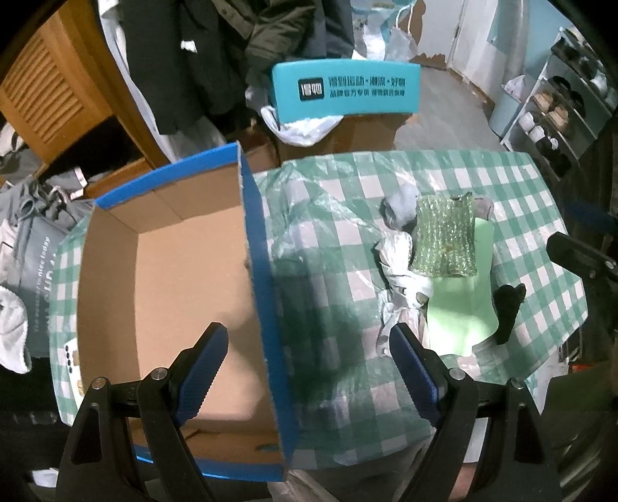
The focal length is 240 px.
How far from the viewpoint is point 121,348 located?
0.227m

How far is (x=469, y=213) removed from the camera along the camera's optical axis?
21.9cm

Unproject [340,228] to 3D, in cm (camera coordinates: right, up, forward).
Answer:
(4.2, 4.1, 29.7)

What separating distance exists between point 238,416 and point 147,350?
0.156 meters

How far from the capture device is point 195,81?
0.369 m

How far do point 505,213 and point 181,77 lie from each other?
27.30 inches

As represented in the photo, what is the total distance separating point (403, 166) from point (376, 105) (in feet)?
0.777

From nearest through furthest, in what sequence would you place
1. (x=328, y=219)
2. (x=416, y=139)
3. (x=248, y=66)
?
(x=328, y=219)
(x=248, y=66)
(x=416, y=139)

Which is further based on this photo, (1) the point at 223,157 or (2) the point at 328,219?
(2) the point at 328,219

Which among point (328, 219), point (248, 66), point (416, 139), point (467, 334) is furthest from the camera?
point (416, 139)

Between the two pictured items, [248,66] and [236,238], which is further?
[248,66]

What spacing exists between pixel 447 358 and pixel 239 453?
0.256 m

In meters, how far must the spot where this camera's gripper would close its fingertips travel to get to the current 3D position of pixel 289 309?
0.136

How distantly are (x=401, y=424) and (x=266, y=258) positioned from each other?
0.248 meters

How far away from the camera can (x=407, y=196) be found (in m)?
0.256

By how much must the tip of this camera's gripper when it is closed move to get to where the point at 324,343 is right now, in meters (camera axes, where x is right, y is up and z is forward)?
(0.019, -0.055, 0.113)

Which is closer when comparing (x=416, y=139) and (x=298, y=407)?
(x=298, y=407)

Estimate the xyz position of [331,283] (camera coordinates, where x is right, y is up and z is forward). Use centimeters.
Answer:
(2.7, -2.7, 26.8)

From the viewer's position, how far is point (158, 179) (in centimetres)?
22.4

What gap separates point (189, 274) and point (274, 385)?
0.206 metres

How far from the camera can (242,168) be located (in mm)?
201

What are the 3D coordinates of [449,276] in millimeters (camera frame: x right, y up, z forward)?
(157, -18, 229)

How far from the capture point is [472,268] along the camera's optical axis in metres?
0.210

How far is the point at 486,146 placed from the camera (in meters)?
0.845

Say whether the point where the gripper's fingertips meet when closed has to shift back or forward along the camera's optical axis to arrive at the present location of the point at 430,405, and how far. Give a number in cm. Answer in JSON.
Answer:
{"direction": "back", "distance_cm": 7.0}

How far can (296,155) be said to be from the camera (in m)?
0.579

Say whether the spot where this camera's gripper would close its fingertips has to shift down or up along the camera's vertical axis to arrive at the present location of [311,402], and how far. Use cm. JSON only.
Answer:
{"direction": "down", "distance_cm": 12.0}
